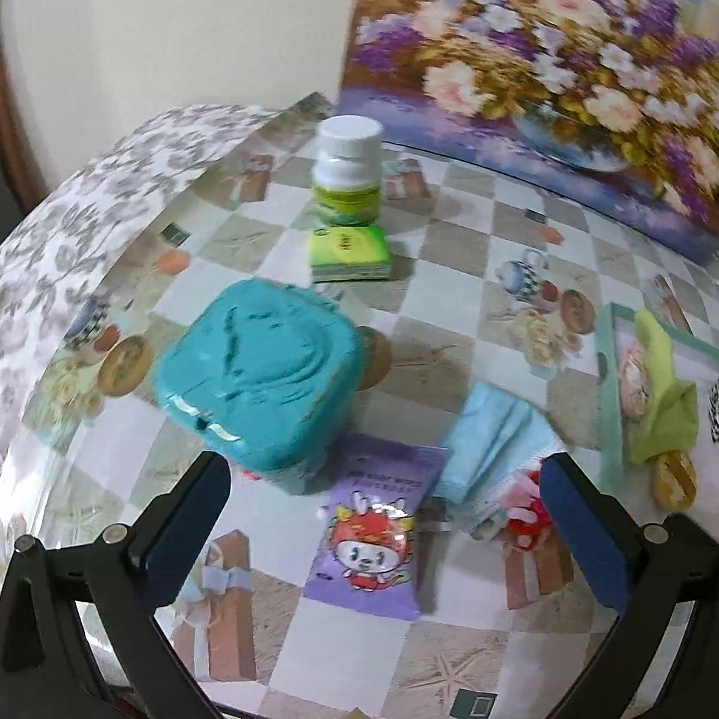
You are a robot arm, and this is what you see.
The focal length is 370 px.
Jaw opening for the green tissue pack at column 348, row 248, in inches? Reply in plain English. A gripper closing on the green tissue pack at column 348, row 248 needs an opening of about 2.5 inches.
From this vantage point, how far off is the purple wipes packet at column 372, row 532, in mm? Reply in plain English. The depth of the purple wipes packet at column 372, row 532 is 174 millimeters.
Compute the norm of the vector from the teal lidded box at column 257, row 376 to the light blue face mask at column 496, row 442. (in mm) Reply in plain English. The direct distance between the teal lidded box at column 257, row 376 and the light blue face mask at column 496, row 442 works out to 143 millimeters.
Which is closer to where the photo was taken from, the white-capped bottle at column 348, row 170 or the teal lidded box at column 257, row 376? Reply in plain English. In the comparison between the white-capped bottle at column 348, row 170 and the teal lidded box at column 257, row 376, the closer to the camera is the teal lidded box.
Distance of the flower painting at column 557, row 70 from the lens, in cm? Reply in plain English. The flower painting at column 557, row 70 lies at roughly 31.2 centimeters from the camera.
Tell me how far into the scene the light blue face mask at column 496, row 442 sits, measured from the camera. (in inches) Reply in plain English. The distance between the lens and the light blue face mask at column 496, row 442 is 8.3 inches.
